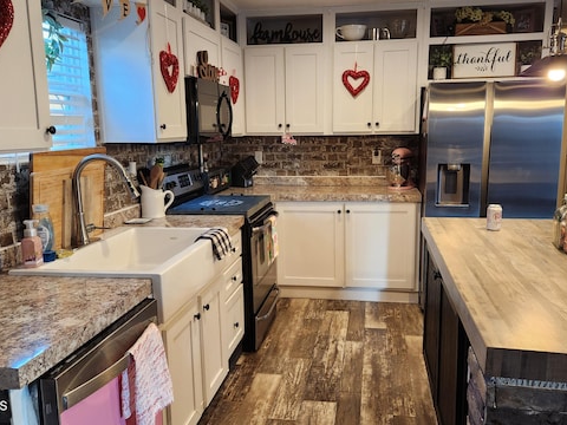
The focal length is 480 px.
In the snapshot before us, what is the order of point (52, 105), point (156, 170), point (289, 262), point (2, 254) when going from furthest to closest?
point (289, 262)
point (156, 170)
point (52, 105)
point (2, 254)

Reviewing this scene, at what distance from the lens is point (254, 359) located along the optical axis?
10.1ft

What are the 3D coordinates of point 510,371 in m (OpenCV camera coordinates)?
(0.55, 0.38, 1.14)

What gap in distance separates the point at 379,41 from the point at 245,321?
98.2 inches

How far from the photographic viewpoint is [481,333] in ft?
4.02

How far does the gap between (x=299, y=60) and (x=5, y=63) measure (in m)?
2.97

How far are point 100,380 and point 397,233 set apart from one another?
2.90 m

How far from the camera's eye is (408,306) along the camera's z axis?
3928mm

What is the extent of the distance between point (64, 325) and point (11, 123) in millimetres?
623

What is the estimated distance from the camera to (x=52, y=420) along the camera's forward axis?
1166mm

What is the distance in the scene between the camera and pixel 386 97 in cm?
399

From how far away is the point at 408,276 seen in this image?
12.8ft

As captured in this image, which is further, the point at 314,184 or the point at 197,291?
the point at 314,184

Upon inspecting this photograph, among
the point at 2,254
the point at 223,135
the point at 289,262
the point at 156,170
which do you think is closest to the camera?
the point at 2,254

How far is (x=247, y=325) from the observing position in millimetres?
3105

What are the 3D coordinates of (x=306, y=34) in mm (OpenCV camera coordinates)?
(205, -1567, 4215)

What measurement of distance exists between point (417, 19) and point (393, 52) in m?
0.32

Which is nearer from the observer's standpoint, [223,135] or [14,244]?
[14,244]

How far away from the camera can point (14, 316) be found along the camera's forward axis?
1363mm

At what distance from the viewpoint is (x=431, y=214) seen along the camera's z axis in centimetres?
360

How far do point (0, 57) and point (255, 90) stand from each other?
2928mm

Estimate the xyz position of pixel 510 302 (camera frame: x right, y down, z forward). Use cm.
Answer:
(69, 27, 143)

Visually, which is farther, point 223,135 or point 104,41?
point 223,135
